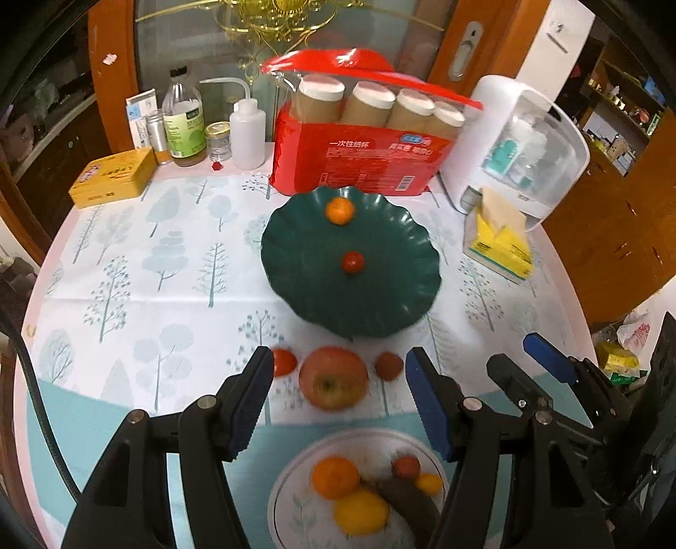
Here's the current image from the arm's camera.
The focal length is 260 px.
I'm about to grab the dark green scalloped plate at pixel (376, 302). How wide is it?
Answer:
The dark green scalloped plate at pixel (376, 302): about 24.1 centimeters.
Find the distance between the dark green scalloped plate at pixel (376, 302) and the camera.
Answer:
Somewhere near 32.5 centimeters.
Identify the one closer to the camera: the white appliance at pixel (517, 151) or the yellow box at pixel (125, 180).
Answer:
It looks like the yellow box is nearer.
